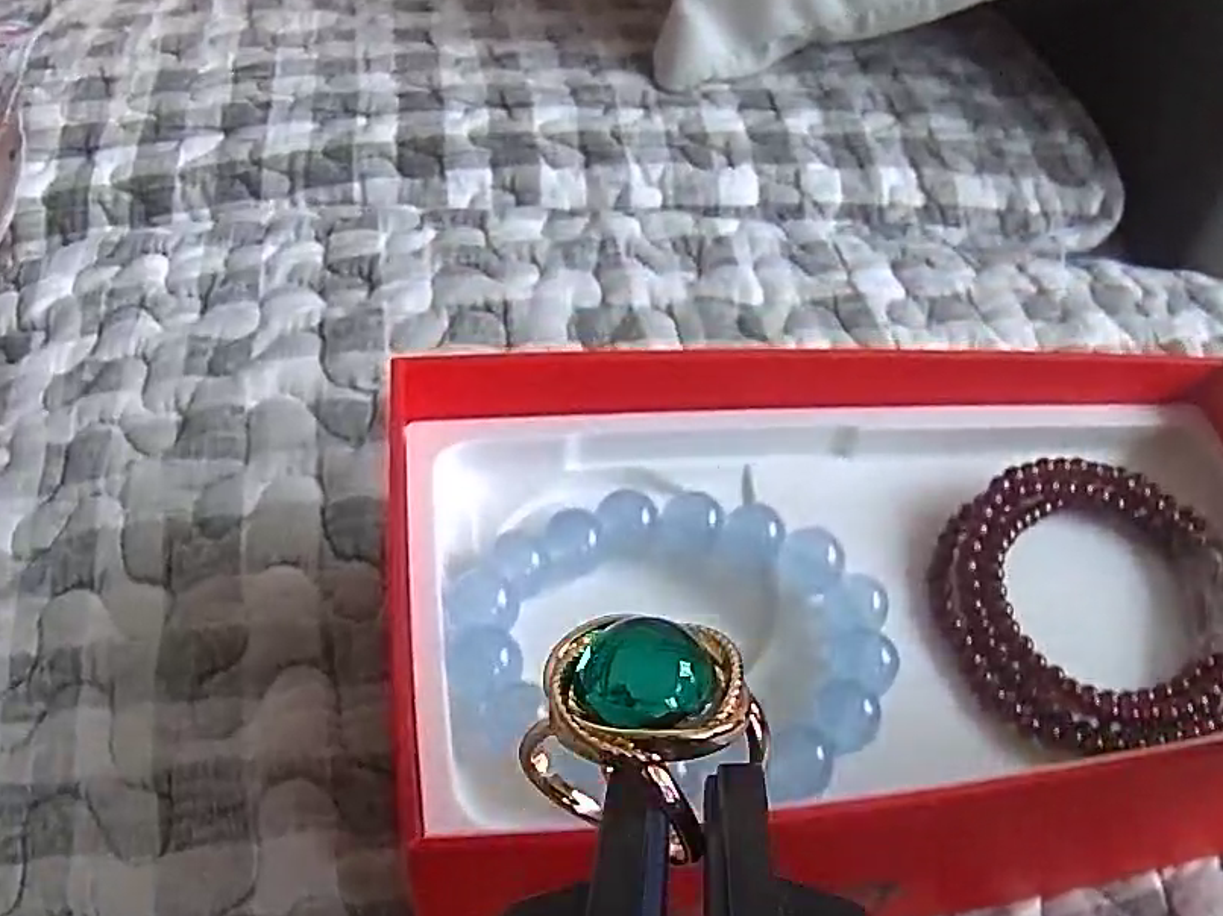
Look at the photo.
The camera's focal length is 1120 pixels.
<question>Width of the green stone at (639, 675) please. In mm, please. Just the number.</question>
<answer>17</answer>
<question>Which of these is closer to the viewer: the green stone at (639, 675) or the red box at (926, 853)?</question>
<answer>green stone</answer>
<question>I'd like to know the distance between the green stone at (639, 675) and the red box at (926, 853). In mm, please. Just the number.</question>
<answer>69</answer>
